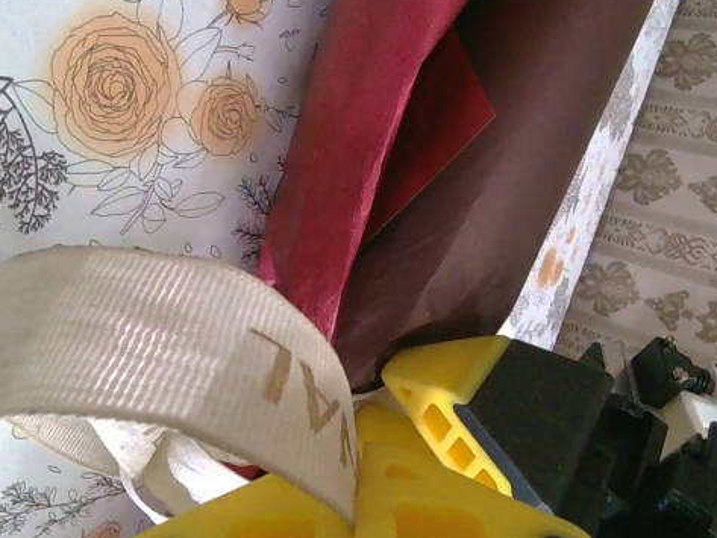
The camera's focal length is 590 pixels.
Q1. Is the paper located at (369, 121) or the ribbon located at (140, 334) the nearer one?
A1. The ribbon, I think.

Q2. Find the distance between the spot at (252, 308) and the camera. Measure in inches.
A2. 2.8 inches from the camera.

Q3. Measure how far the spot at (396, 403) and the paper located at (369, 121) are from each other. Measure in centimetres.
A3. About 10.3 centimetres.

